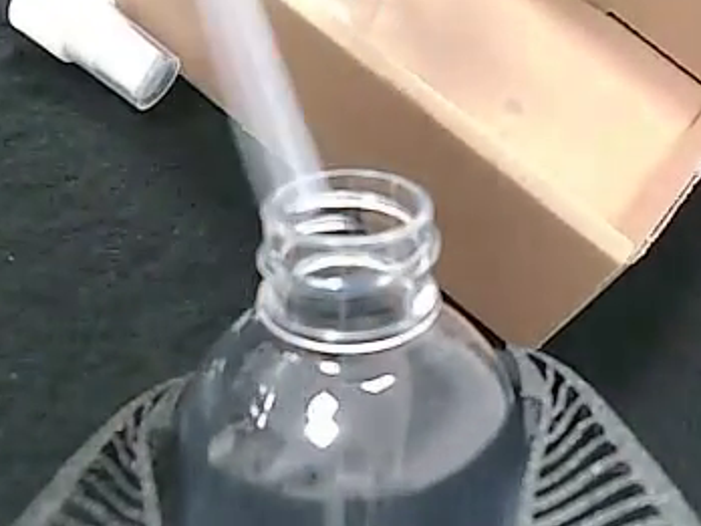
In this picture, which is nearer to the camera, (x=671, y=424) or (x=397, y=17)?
(x=671, y=424)

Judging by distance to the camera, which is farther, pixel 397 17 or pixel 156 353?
pixel 397 17

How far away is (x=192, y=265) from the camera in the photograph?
0.23 m

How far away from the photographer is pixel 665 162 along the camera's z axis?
0.28m

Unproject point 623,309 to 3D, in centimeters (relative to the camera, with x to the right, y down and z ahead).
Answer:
(7.6, 1.3, 25.2)

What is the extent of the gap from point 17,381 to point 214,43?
94mm

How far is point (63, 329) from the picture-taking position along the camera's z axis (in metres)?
0.21

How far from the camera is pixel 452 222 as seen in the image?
0.22 m

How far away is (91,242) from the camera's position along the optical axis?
8.73 inches

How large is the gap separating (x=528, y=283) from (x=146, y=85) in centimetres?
11.1

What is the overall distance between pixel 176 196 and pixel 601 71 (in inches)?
5.95

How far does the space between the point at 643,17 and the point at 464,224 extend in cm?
13.7

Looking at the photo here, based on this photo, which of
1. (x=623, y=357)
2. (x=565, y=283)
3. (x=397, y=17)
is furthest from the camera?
(x=397, y=17)

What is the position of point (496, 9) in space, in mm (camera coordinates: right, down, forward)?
(49, -85, 302)

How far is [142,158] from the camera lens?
0.24 metres

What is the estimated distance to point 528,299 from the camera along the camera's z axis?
0.22 metres

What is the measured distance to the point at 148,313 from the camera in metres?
0.22
